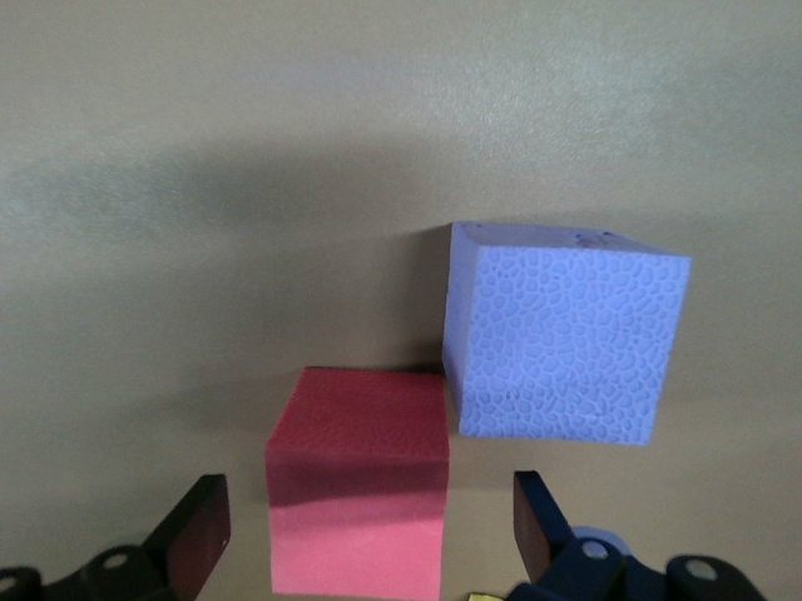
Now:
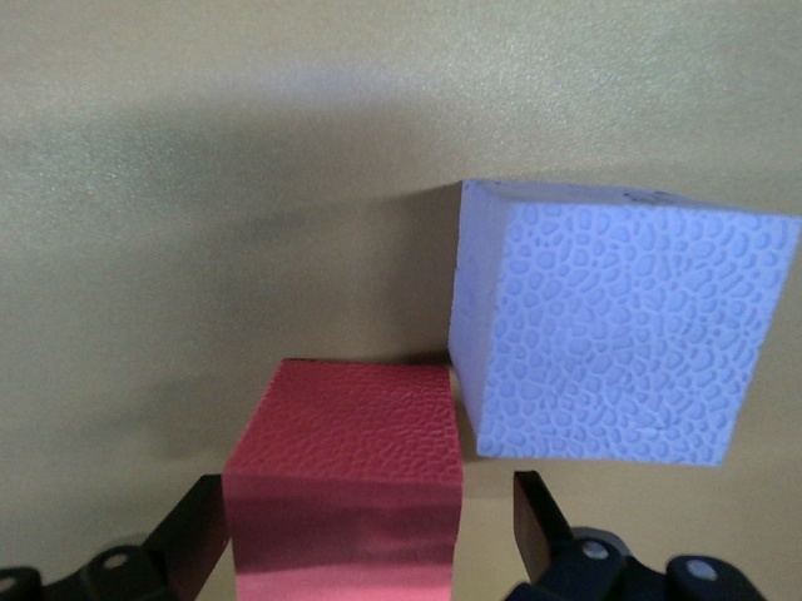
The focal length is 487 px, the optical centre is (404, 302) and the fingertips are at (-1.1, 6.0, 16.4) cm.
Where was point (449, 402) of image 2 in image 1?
[441, 401]
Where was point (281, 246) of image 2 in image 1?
[306, 273]
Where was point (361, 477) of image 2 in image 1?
[371, 453]
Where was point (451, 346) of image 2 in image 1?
[444, 355]
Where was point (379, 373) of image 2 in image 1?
[384, 378]
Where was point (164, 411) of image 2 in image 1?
[204, 409]
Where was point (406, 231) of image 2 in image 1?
[408, 262]
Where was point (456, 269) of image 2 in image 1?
[448, 293]
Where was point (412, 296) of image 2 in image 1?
[412, 314]
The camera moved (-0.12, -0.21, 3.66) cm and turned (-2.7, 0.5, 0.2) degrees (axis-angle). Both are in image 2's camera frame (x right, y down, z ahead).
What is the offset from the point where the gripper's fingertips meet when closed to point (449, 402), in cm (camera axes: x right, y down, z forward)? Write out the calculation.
Match in image 1: (441, 401)
Lens distortion: small
Corrected for the turn = (441, 401) rotated by (2.7, -0.5, -0.2) degrees = (437, 377)
Shift in y = 377 - 402 = -25 px
Pixels from centre = 377 - 302 = 75 px
Depth = (focal length · move down - pixels from centre · move ahead) / shift = (487 · (-0.21) - 75 · 3.66) / (-25) = (-102.27 - 274.5) / (-25) = -376.77 / (-25) = 15.1 cm
Right of the camera = (x - centre x) · depth / focal length = (449 - 404) · 15.1 / 487 = 1.4 cm
Down from the camera = (y - centre y) · depth / focal length = (402 - 302) · 15.1 / 487 = 3.1 cm
Offset = (right, down, depth) - fingertips = (1.4, 3.1, 15.1) - (-1.1, 6.0, 16.4) = (2.5, -2.9, -1.3) cm
Would the fingertips close on that exact spot? no
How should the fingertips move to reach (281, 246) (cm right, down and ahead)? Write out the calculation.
Match in image 1: (306, 273)
Lens distortion: small
Corrected for the turn = (306, 273) rotated by (2.7, -0.5, -0.2) degrees = (301, 250)
Shift in x = 301 - 281 = 20 px
Pixels from centre = 301 - 404 = -103 px
Depth = (focal length · move right - pixels from centre · move ahead) / shift = (487 · (-0.12) - (-103) · 3.66) / 20 = (-58.44 - (-376.98)) / 20 = 318.54 / 20 = 15.9 cm
Right of the camera = (x - centre x) · depth / focal length = (281 - 404) · 15.9 / 487 = -4.0 cm
Down from the camera = (y - centre y) · depth / focal length = (246 - 302) · 15.9 / 487 = -1.8 cm
Offset = (right, down, depth) - fingertips = (-4.0, -1.8, 15.9) - (-1.1, 6.0, 16.4) = (-2.9, -7.8, -0.5) cm
Would the fingertips close on that exact spot? no
